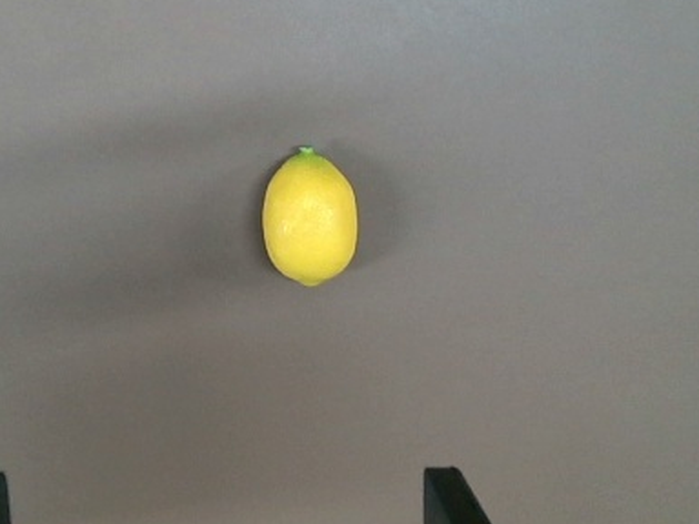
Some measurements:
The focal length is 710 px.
Would you say the lemon is left or right of the gripper? Return JSON.
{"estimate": "right"}
How far is the lemon from the tool's pointing line, up or down, in the wrist camera image in metres? Return JSON. Use signs: + is up.
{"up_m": 0.030}
What is the depth gap between the gripper fingertips and the lemon, along the approach direction only in metres? Return JSON.
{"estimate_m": 0.280}
